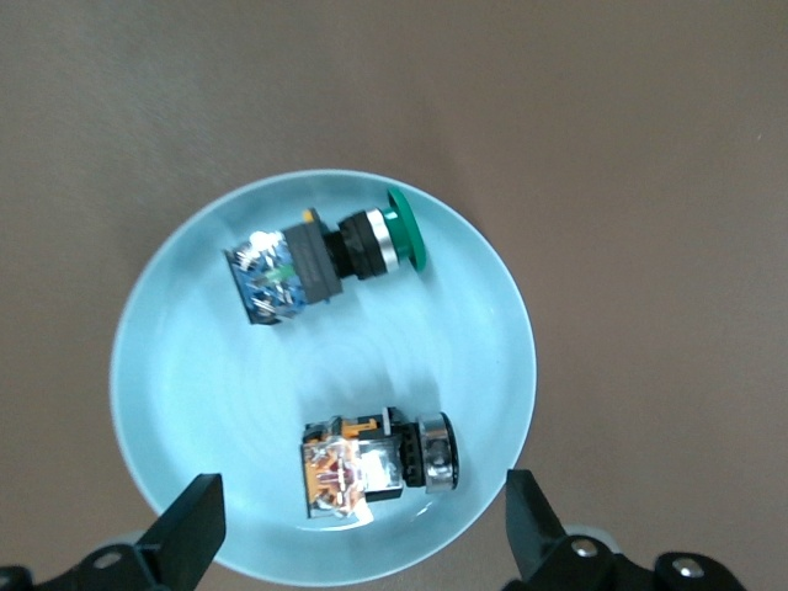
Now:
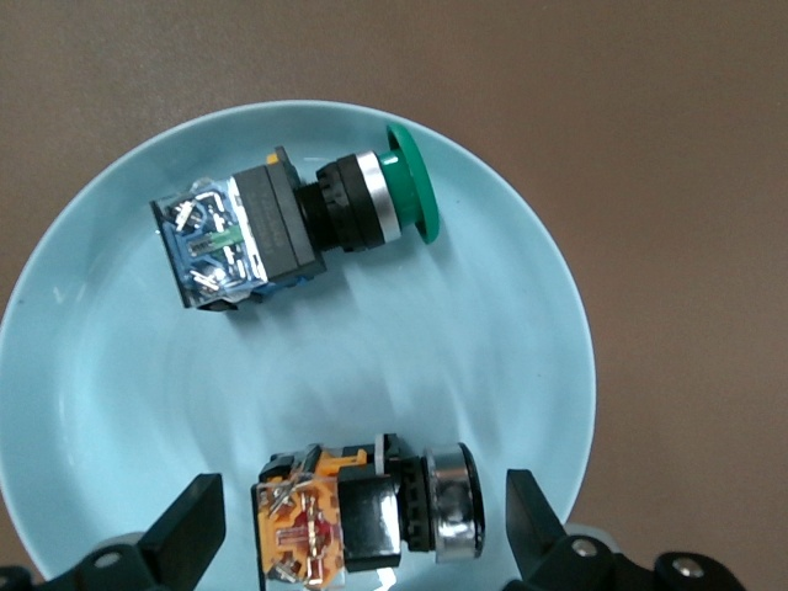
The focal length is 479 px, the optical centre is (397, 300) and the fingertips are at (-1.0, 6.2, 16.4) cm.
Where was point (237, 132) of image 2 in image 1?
[275, 190]
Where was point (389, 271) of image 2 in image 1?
[389, 290]
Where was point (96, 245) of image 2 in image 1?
[176, 278]
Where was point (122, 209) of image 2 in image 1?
[194, 250]
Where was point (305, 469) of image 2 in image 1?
[334, 433]
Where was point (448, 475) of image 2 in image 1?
[434, 435]
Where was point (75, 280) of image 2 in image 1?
[162, 304]
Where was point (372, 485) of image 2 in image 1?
[382, 443]
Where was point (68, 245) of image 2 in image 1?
[159, 280]
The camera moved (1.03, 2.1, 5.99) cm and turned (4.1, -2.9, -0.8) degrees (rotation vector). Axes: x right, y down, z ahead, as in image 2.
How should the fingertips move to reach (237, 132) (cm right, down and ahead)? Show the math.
Match in image 1: (275, 190)
Lens distortion: small
With the camera's turn undone = (275, 190) rotated by (-4.1, 2.9, 0.8) degrees = (303, 225)
Parallax in y = 225 − 132 = 93 px
Pixels from centre = 225 − 300 = -75 px
Depth = (focal length × move down − pixels from centre × move ahead) ÷ parallax = (479 × 2.1 − (-75) × 5.99) ÷ 93 = (1005.9 − (-449.25)) ÷ 93 = 1455.15 ÷ 93 = 15.6 cm
Right of the camera = (x − centre x) × depth ÷ focal length = (237 − 397) × 15.6 ÷ 479 = -5.2 cm
Down from the camera = (y − centre y) × depth ÷ focal length = (132 − 300) × 15.6 ÷ 479 = -5.5 cm
From the fingertips = (right, down, depth) − fingertips = (-5.2, -5.5, 15.6) − (-1.0, 6.2, 16.4) = (-4.2, -11.7, -0.8) cm
Between the fingers? no
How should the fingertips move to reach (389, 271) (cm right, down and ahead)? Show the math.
Match in image 1: (389, 290)
Lens distortion: small
With the camera's turn undone = (389, 290) rotated by (-4.1, 2.9, 0.8) degrees = (413, 324)
Parallax in y = 324 − 271 = 53 px
Pixels from centre = 324 − 300 = 24 px
Depth = (focal length × move down − pixels from centre × move ahead) ÷ parallax = (479 × 2.1 − 24 × 5.99) ÷ 53 = (1005.9 − 143.76) ÷ 53 = 862.14 ÷ 53 = 16.3 cm
Right of the camera = (x − centre x) × depth ÷ focal length = (389 − 397) × 16.3 ÷ 479 = -0.3 cm
Down from the camera = (y − centre y) × depth ÷ focal length = (271 − 300) × 16.3 ÷ 479 = -1.0 cm
From the fingertips = (right, down, depth) − fingertips = (-0.3, -1.0, 16.3) − (-1.0, 6.2, 16.4) = (0.7, -7.2, -0.1) cm
Between the fingers? no
